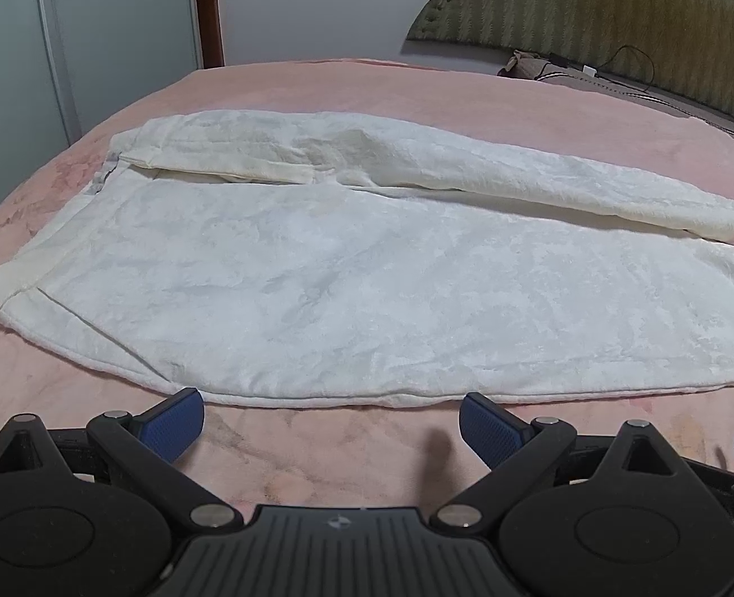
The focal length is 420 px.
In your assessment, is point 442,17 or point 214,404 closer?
point 214,404

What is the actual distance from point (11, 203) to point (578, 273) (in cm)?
48.3

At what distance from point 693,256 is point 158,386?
1.190 feet

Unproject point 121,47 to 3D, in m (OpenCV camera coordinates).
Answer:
(-0.672, -0.701, 0.856)

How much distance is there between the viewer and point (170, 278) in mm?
212

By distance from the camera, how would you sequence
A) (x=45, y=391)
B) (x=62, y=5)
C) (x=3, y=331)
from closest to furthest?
(x=45, y=391) → (x=3, y=331) → (x=62, y=5)

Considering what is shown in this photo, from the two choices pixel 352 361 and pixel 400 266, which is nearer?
pixel 352 361

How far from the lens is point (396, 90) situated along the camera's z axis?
533 mm

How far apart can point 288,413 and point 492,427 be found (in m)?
0.084

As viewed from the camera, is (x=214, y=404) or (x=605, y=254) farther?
(x=605, y=254)

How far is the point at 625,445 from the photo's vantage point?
0.080m

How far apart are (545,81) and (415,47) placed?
536mm

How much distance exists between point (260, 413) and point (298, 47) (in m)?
1.562

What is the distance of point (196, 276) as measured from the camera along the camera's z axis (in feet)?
0.701

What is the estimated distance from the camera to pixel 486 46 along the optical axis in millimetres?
1264

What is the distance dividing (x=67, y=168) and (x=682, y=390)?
53.2cm

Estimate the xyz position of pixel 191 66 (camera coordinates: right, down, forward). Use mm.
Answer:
(-635, -860, 1271)

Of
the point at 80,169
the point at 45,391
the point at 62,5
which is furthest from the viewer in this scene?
the point at 62,5

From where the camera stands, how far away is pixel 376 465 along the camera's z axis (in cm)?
14.9

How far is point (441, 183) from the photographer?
0.961 ft

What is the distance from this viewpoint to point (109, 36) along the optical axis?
791mm

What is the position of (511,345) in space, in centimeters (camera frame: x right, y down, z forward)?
(6.7, 2.2, 18.6)

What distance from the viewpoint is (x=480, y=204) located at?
282mm
